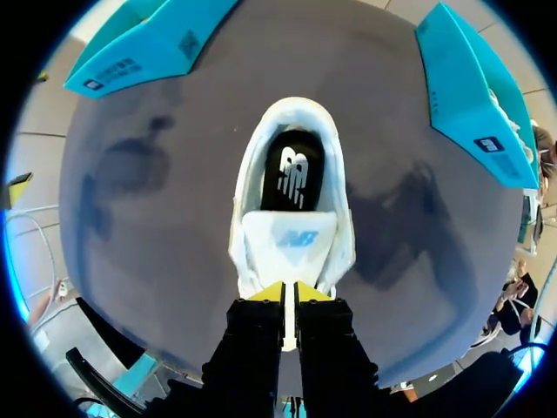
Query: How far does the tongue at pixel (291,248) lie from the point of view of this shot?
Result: 12 cm
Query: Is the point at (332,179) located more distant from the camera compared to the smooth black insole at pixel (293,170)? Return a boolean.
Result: false
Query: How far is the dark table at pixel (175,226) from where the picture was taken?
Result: 23 cm
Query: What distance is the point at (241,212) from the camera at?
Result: 13 cm
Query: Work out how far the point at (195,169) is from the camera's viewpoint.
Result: 22 cm
